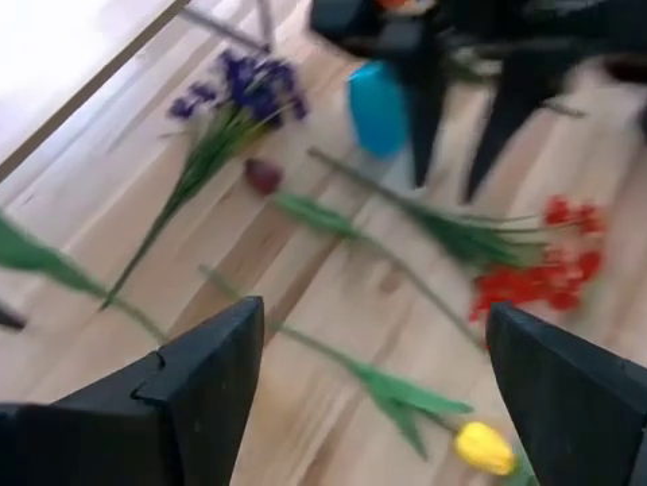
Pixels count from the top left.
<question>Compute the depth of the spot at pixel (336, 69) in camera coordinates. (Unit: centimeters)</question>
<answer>Somewhere near 53.1 centimeters.</answer>
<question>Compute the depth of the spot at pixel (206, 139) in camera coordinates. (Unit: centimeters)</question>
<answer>Somewhere near 46.7 centimeters.</answer>
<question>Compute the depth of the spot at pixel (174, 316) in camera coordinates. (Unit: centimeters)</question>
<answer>Somewhere near 42.0 centimeters.</answer>
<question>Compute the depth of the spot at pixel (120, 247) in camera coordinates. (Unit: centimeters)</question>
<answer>Somewhere near 44.7 centimeters.</answer>
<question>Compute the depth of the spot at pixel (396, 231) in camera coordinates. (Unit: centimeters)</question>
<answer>Somewhere near 44.9 centimeters.</answer>
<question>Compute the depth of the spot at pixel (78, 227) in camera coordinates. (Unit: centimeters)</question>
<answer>Somewhere near 45.6 centimeters.</answer>
